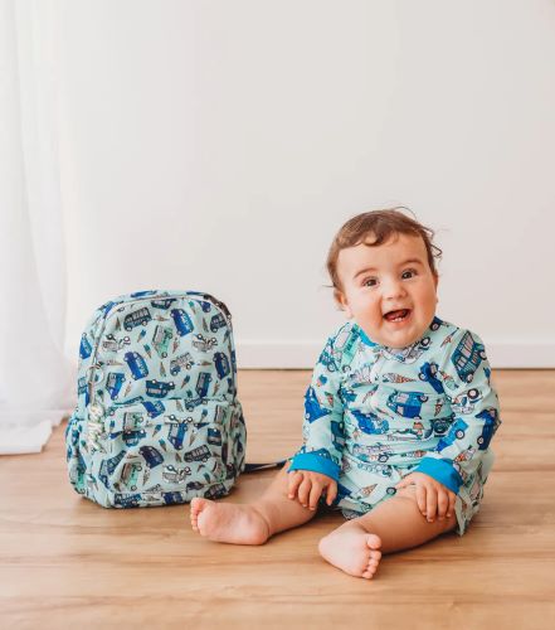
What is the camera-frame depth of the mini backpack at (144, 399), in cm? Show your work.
Edge pixels: (155, 290), (155, 507)
True span across the line of sight ≈ 34.7 cm
Span in the image = 507 - 290 = 217 px
Focal length ≈ 930 px
Depth = focal length · true span / span in the image = 930 · 34.7 / 217 = 148.7 cm
